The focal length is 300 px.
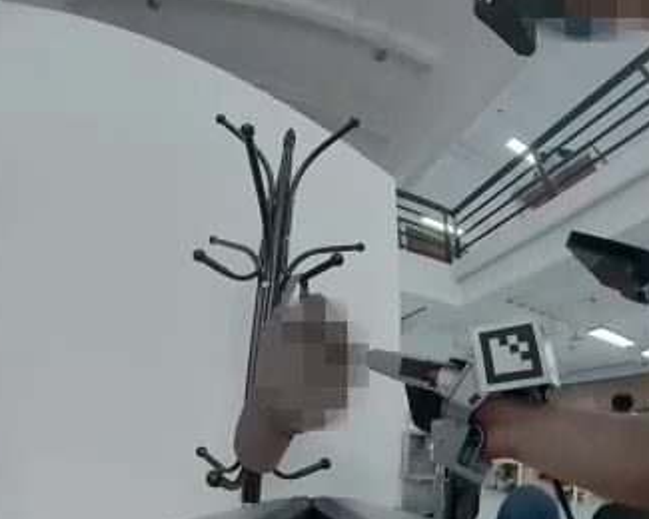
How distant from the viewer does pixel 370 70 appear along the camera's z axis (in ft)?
15.223

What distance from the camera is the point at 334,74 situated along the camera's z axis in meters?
4.788

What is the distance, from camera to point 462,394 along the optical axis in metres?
0.254

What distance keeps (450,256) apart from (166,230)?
3265mm

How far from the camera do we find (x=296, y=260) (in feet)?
1.940

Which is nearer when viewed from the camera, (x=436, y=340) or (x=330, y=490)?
(x=330, y=490)

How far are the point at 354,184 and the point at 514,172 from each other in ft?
10.482

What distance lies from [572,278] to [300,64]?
4.723 metres

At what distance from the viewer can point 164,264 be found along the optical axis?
0.753 meters

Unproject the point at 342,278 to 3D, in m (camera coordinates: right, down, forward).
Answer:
(0.055, 0.056, 0.917)

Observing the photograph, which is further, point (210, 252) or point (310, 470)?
point (210, 252)

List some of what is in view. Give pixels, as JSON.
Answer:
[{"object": "baseball cap", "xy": [294, 374]}]

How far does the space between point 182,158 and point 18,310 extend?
2.171 feet

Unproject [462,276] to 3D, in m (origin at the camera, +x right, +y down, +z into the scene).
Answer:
(1.486, 0.139, 3.178)

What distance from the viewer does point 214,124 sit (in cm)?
105.0

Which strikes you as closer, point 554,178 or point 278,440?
point 278,440

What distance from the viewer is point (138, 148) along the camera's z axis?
89.8 cm

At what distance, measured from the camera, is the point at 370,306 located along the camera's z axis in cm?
90.9
